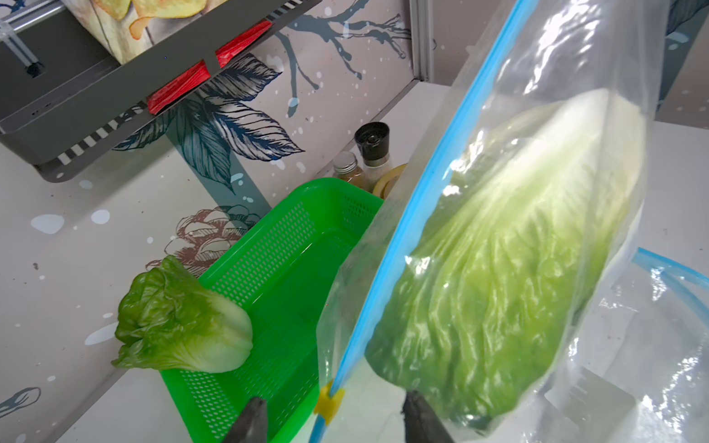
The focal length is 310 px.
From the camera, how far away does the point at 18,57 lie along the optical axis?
0.289 metres

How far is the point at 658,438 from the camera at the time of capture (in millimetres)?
331

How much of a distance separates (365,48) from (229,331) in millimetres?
678

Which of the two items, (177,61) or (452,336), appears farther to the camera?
(177,61)

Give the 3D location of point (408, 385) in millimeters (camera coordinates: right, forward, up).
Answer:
(23, 132, -66)

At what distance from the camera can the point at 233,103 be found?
559mm

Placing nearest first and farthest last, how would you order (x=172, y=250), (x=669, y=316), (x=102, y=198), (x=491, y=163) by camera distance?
1. (x=491, y=163)
2. (x=669, y=316)
3. (x=102, y=198)
4. (x=172, y=250)

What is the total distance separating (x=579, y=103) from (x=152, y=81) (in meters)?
0.346

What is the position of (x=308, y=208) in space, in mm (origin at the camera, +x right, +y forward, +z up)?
(-85, 554, 21)

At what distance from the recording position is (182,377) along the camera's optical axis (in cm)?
37.2

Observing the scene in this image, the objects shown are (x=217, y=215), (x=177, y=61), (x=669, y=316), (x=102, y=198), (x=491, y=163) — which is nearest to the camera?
(x=491, y=163)

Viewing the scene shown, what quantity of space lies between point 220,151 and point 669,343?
0.695 metres

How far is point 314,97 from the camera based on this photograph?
694mm

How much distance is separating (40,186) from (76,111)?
8.72 inches

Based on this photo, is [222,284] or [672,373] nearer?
[672,373]

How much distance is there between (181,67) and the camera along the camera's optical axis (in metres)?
0.312

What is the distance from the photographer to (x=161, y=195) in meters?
0.506

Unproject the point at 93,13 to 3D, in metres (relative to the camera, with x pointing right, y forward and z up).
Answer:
(-0.257, 0.287, 0.191)

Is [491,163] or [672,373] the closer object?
[491,163]

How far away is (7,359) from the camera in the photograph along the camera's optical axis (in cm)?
40.2

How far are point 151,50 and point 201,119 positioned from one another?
25.4 centimetres

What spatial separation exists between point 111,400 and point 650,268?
2.703 feet

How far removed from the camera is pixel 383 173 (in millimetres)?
578
